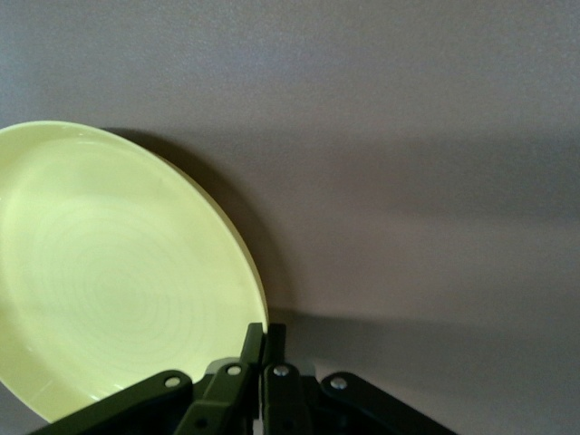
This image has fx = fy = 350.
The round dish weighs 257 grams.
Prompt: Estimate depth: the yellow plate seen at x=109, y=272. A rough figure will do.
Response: 179 mm

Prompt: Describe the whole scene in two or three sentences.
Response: A round, pale yellow-green plate sits at the left on a plain grey surface, partly cut off by the edge of the photo. A black gripper reaches in from the bottom, with its tips at the plate's rim. Soft shadows stretch across the surface to the right.

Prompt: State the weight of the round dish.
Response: 257 grams

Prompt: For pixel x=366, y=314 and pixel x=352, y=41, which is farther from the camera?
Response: pixel x=366, y=314

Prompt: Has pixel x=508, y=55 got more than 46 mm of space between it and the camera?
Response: yes

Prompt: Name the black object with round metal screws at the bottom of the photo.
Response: It is a gripper.

